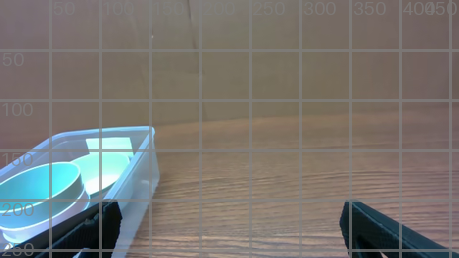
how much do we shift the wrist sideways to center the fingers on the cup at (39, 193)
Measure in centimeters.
21.2 left
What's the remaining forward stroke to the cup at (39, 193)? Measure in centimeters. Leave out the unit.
13.1
